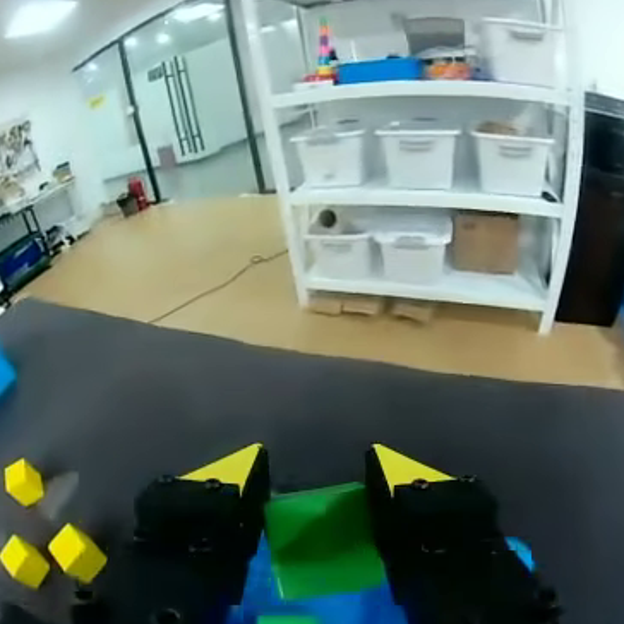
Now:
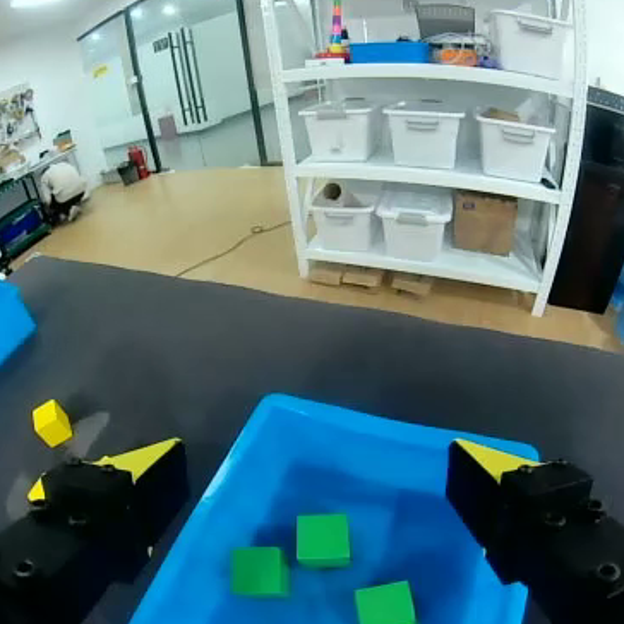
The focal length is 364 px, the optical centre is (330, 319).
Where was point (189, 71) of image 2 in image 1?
[184, 99]
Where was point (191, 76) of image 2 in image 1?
[186, 105]
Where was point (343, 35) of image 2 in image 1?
[332, 55]
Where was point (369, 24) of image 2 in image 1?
[357, 43]
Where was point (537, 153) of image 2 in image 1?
[536, 166]
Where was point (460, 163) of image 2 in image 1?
[457, 182]
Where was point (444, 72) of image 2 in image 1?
[436, 88]
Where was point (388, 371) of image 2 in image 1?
[369, 434]
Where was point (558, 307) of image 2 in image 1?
[565, 324]
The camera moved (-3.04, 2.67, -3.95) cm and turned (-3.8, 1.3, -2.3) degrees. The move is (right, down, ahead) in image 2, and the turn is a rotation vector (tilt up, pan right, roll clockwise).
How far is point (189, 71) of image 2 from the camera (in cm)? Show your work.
In image 1: (184, 99)
Lens distortion: too large to triangulate
Depth ≈ 276.2 cm
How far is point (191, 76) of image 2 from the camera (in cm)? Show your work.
In image 1: (186, 105)
Lens distortion: too large to triangulate
Depth ≈ 279.8 cm
